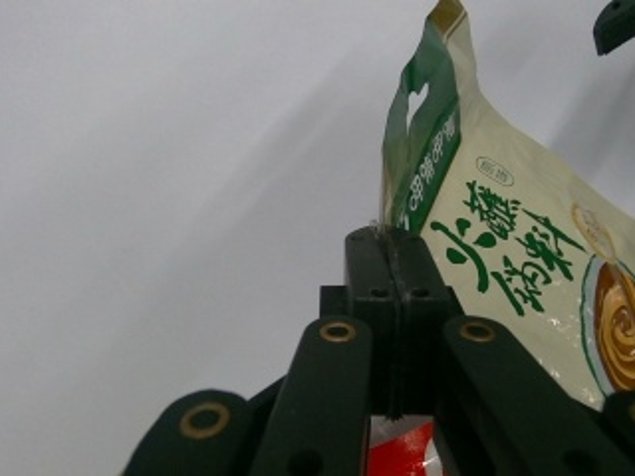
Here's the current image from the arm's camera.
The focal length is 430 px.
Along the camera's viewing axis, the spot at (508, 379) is 6.0 centimeters out.
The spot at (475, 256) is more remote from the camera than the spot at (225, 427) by 10.3 centimeters.
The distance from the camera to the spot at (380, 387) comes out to 8.2 centimeters.
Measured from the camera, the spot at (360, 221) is 19.8 centimeters away.
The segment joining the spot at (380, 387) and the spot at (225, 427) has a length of 3.5 centimeters.
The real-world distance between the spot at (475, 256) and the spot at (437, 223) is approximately 1.9 centimeters.
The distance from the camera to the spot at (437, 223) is 16.0 centimeters.
